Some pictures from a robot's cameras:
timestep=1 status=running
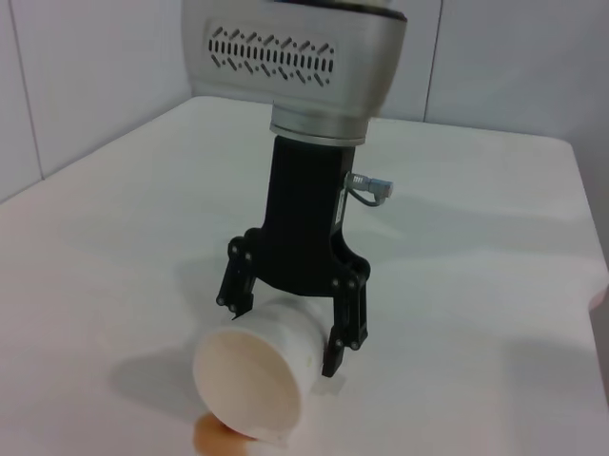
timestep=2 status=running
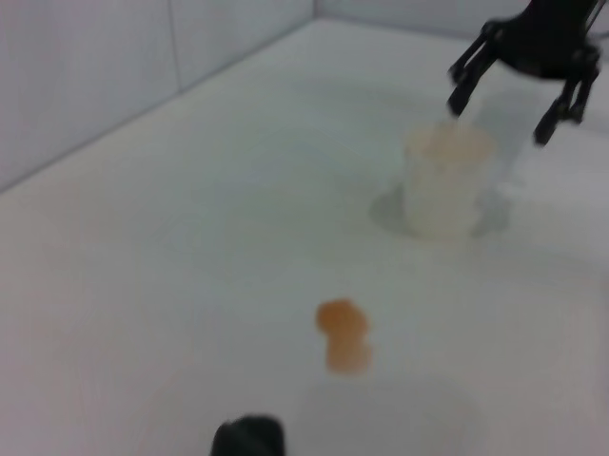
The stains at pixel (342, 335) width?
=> 0.029 meters
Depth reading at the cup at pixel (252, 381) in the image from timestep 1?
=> 0.316 meters
